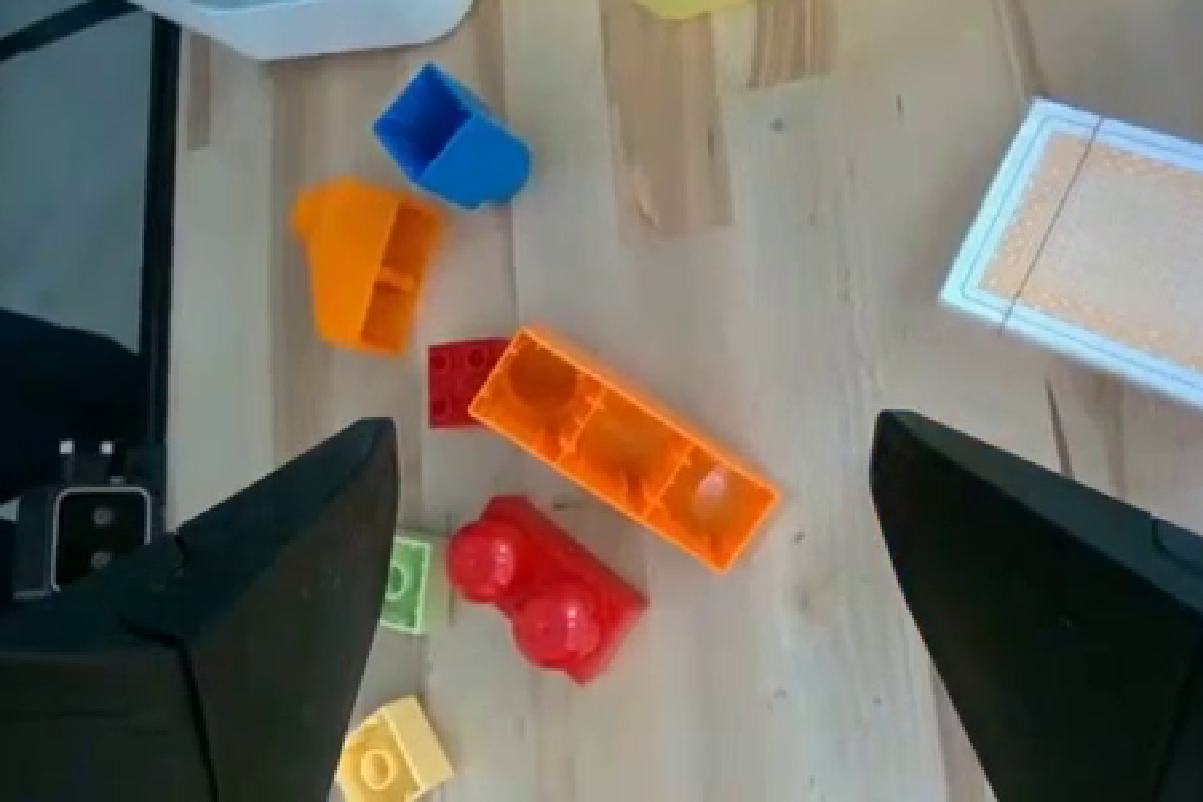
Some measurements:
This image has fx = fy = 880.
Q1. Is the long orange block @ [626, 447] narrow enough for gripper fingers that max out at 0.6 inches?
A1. no

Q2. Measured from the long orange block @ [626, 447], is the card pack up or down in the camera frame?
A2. up

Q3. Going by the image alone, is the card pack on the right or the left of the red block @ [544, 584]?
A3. right

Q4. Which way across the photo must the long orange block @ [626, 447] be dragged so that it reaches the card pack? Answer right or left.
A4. right

